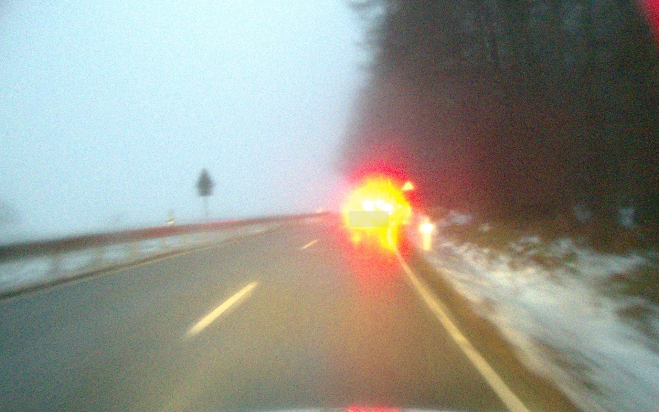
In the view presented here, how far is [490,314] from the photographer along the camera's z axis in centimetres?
738

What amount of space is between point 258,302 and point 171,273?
398 cm

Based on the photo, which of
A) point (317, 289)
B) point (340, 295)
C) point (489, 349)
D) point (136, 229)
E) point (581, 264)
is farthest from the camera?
point (136, 229)

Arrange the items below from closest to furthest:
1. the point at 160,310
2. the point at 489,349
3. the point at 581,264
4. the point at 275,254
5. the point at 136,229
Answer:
the point at 489,349 → the point at 160,310 → the point at 581,264 → the point at 136,229 → the point at 275,254

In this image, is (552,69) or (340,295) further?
(552,69)

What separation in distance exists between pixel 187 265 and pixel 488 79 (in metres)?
12.4

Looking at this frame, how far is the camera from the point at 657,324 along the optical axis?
22.6 ft

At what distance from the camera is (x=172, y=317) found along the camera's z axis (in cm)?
726

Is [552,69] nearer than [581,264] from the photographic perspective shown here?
No

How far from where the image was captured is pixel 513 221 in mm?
19071

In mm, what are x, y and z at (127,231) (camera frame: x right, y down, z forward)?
(-5234, 632, 14437)

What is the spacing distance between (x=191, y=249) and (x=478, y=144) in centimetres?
1095

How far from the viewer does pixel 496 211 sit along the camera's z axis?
2018 centimetres

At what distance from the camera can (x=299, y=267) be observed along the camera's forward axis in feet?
42.0

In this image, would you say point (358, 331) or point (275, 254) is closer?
point (358, 331)

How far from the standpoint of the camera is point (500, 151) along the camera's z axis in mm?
19303

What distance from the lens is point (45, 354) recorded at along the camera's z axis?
555 cm

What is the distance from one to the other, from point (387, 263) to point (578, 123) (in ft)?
17.1

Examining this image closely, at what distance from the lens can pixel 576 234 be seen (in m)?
13.8

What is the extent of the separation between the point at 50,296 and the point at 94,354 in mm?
3744

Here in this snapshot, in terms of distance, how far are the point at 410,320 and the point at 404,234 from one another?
1448 cm

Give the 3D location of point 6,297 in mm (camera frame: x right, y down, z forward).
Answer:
(-4932, 1334, 8532)

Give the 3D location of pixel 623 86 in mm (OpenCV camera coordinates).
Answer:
(5010, -1946, 9421)
